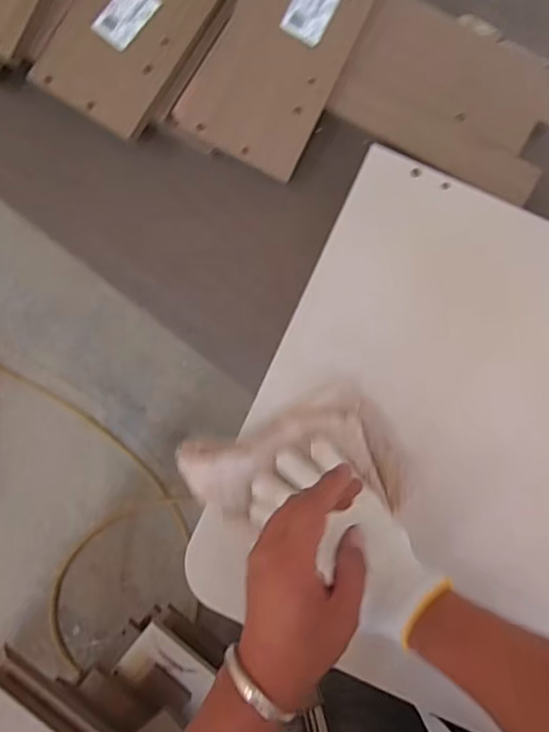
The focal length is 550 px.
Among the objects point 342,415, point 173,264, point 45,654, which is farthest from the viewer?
point 45,654

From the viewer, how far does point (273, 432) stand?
53.3 cm

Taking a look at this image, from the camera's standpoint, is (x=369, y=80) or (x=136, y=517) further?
(x=136, y=517)

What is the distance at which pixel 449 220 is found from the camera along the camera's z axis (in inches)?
21.50

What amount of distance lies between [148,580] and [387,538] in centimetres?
86.0

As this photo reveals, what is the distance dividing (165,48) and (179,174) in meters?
0.12

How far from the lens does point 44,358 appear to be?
1.25m

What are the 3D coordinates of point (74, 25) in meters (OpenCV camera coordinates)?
(-0.196, -0.336, 0.541)

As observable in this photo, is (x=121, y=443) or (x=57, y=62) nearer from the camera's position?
(x=57, y=62)

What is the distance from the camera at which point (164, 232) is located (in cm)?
59.1

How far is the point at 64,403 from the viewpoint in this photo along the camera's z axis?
1.25 metres

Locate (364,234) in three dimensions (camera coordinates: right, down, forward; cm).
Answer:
(9.1, -13.2, 54.4)

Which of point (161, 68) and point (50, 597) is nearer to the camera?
point (161, 68)

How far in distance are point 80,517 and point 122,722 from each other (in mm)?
470

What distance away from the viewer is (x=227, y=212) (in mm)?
589

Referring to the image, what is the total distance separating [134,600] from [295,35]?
1.12m

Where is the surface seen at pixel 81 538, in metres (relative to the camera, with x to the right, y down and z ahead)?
(-0.425, 0.381, 1.251)

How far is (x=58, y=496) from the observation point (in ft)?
4.12

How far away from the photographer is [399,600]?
489mm

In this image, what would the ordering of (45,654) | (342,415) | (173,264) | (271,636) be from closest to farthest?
(271,636)
(342,415)
(173,264)
(45,654)

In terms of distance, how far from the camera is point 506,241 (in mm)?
546

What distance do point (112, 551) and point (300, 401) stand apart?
884mm

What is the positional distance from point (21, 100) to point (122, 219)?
0.16m
